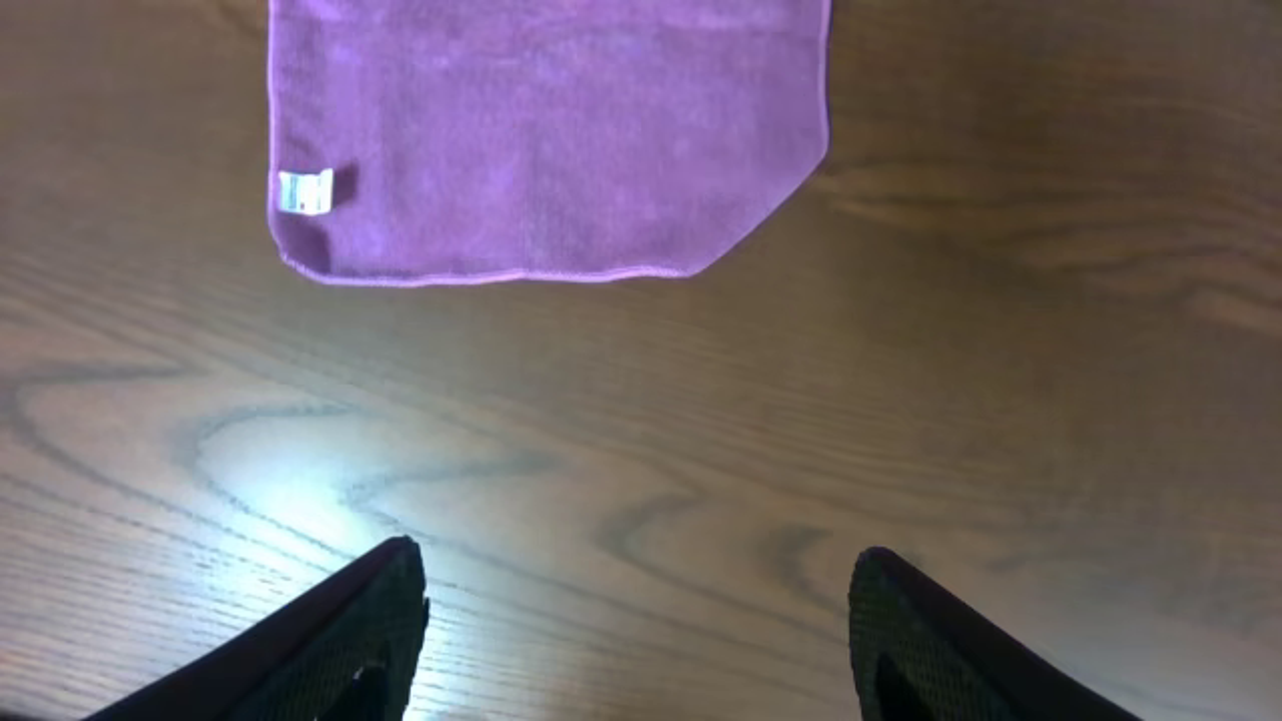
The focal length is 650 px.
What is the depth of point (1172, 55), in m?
0.380
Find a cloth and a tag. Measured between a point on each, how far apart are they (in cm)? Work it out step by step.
Cloth: pixel (557, 139), depth ≈ 35.8 cm
Tag: pixel (305, 189), depth ≈ 34.3 cm
Difference in the image plane ≈ 13.6 cm
Depth difference = 35.8 - 34.3 = 1.5 cm
Distance = √(difference in the image plane² + depth difference²) = √(13.6² + 1.5²) = 13.7 cm
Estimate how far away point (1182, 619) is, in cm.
38.3
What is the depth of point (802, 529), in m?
0.368
